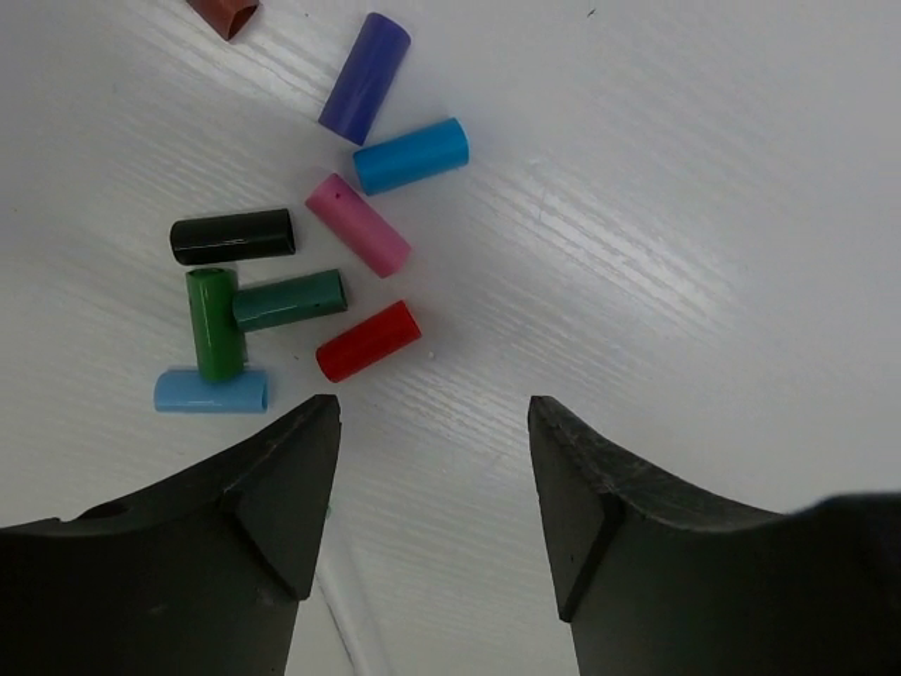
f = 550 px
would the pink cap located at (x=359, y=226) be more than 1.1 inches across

no

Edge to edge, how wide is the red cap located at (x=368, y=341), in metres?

0.012 metres

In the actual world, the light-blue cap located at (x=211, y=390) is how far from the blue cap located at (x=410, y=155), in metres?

0.087 metres

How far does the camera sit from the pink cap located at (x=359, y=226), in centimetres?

14.9 centimetres

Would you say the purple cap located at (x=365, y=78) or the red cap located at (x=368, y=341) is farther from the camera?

the red cap

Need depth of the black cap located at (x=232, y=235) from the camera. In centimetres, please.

14.4 centimetres

